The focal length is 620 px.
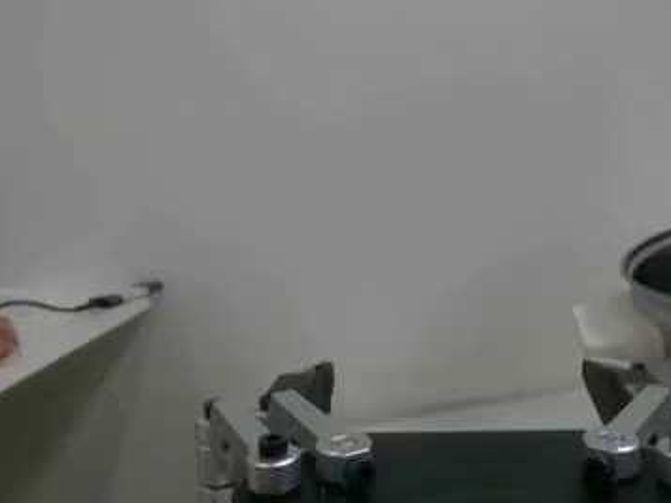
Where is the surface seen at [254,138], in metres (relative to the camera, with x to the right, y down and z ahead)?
(-0.092, -0.131, 0.738)

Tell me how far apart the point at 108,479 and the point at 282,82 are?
0.566m

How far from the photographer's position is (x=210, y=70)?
731mm

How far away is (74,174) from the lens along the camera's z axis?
79.2 cm

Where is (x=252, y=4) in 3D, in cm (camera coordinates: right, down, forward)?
(-9.1, -27.7, 70.6)

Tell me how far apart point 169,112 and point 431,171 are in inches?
12.35

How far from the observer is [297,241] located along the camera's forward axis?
75.5 cm

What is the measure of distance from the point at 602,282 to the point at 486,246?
0.142m

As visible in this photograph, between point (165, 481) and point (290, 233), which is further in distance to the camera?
point (165, 481)

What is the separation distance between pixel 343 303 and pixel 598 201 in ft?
1.062

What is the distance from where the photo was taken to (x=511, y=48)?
25.92 inches

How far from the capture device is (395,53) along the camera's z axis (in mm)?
686

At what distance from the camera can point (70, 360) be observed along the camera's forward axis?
0.847 m

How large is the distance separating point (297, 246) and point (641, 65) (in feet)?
1.457

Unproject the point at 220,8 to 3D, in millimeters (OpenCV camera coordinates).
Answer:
(-128, -274, 714)

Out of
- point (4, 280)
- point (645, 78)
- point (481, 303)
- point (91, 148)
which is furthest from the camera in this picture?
point (4, 280)

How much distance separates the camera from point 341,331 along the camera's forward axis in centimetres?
76.8

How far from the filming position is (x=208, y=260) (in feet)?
2.565

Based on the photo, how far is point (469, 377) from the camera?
74.9cm

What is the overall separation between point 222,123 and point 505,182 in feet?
1.100

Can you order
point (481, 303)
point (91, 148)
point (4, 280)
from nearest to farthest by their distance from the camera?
point (481, 303) < point (91, 148) < point (4, 280)

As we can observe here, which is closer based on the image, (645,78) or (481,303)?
(645,78)

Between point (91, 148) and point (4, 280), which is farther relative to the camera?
point (4, 280)
